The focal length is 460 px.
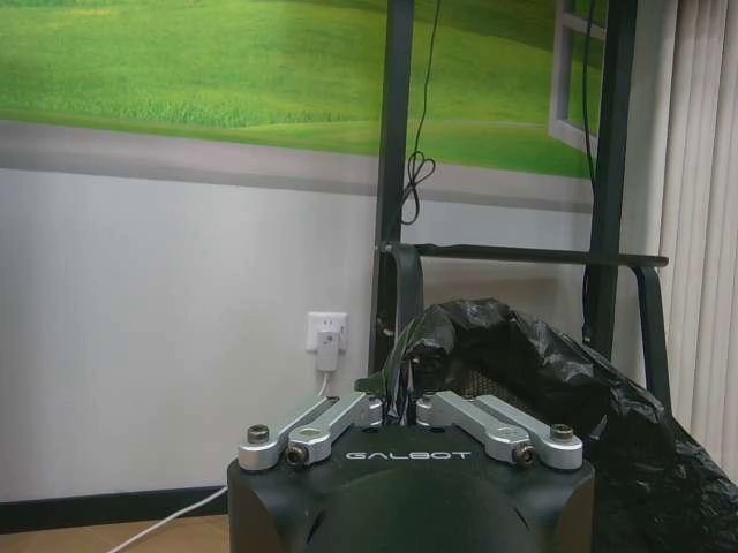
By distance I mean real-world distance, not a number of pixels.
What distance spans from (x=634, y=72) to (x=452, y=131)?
47.5 centimetres

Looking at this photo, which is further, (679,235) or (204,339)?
(679,235)

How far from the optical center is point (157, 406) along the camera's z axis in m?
0.91

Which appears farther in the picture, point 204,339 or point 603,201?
point 603,201

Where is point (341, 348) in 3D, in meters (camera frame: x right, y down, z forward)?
(-0.062, 0.141, 0.987)

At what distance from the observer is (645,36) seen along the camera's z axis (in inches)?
41.06

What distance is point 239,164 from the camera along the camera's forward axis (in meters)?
0.91

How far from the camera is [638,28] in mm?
1067

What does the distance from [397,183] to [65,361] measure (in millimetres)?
717

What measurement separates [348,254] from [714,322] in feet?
2.86

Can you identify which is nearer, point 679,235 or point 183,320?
point 183,320

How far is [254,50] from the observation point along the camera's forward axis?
0.90 metres

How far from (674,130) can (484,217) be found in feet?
1.49

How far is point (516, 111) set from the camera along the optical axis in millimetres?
1053

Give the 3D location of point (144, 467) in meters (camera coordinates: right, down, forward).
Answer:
(-0.456, 0.372, 0.912)

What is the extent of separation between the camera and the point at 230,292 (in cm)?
92.6

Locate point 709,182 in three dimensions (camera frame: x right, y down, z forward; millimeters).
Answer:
(780, -232, 1033)

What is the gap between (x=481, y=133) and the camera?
1.03 meters

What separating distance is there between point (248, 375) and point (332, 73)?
654 millimetres

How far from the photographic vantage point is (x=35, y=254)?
834 millimetres

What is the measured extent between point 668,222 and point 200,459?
114.0 cm
